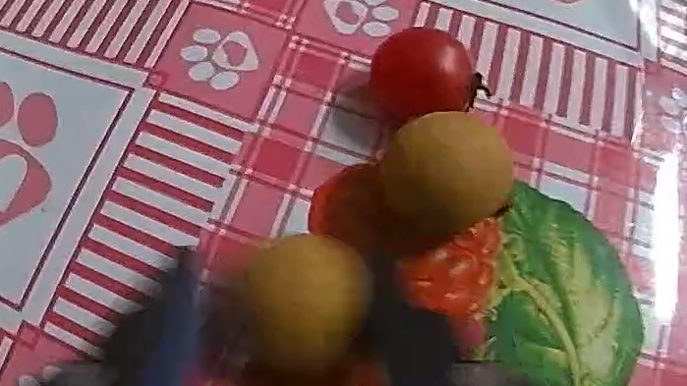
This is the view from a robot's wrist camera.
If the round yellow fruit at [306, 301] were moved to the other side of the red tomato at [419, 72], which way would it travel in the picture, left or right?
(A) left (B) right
B
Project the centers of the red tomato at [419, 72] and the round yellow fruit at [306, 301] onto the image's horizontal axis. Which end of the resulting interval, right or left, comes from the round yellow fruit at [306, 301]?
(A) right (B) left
B
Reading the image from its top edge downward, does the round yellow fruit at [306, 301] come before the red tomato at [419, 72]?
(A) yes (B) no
B
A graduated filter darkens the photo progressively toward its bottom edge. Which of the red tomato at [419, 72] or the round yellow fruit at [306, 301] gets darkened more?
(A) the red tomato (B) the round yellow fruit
B
